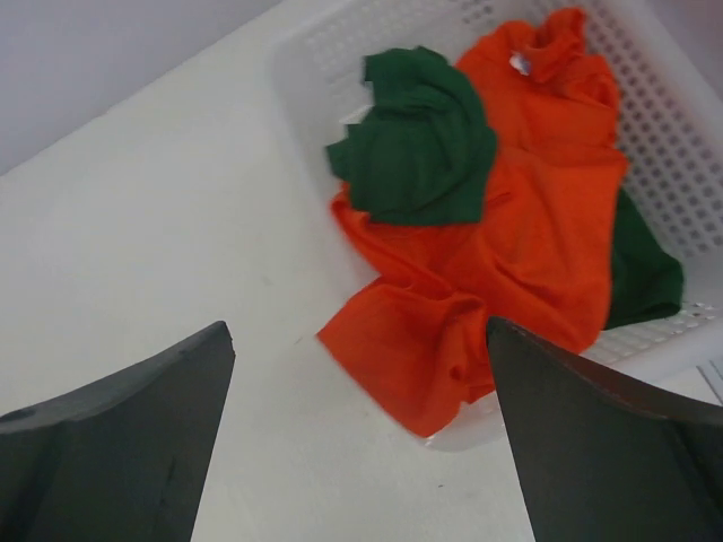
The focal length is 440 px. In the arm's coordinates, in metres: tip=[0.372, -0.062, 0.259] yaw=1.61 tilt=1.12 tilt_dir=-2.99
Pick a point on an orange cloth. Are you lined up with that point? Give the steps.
Orange cloth: at (531, 265)
Where the gripper would land if lowered vertically: (413, 352)
Gap right in the picture ≈ 0.080 m
Gap up in the picture ≈ 0.057 m
Picture right, in the arm's axes = (cos(yaw), sin(yaw)) = (cos(1.61), sin(1.61)) = (-0.039, 0.999)
Picture up, in the arm's axes = (-sin(yaw), cos(yaw)) = (-0.999, -0.039)
Move = gap right · picture right + gap up · picture up = 0.080 · (-0.039, 0.999) + 0.057 · (-0.999, -0.039) = (-0.060, 0.078) m
New position = tip + move = (0.372, -0.062) + (-0.060, 0.078) = (0.312, 0.016) m
Length of the move = √((-0.060)² + 0.078²) = 0.098 m
Lined up (within 0.02 m)? 0.098 ≥ 0.02, so no
